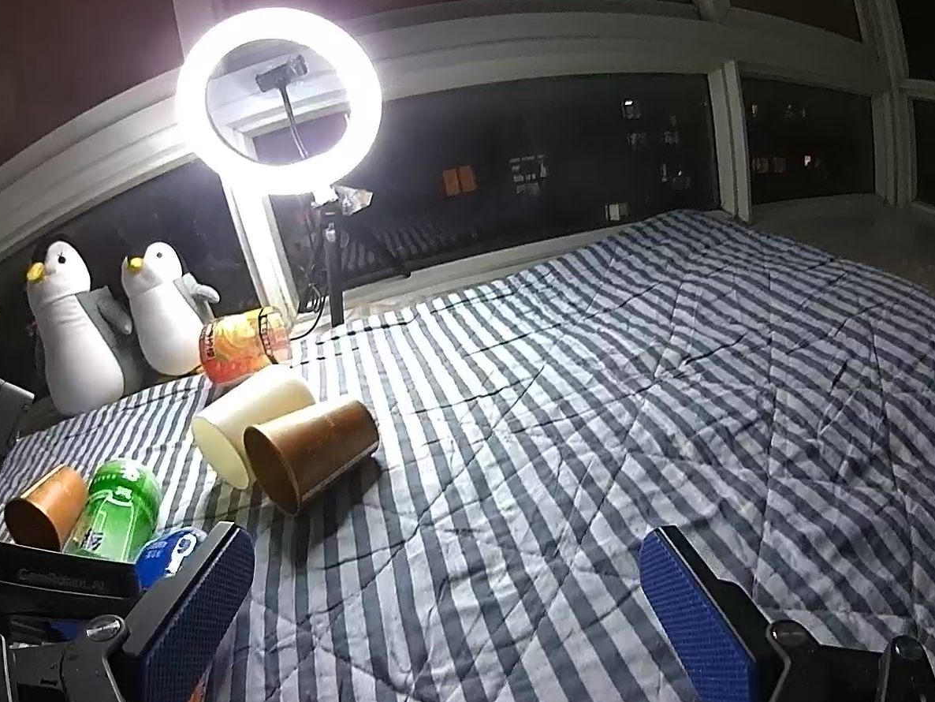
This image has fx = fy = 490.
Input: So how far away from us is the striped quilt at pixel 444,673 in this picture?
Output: around 204mm
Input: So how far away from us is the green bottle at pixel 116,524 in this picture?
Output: around 275mm
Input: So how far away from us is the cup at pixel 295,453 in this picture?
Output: around 303mm
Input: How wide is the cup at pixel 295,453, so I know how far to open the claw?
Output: around 55mm
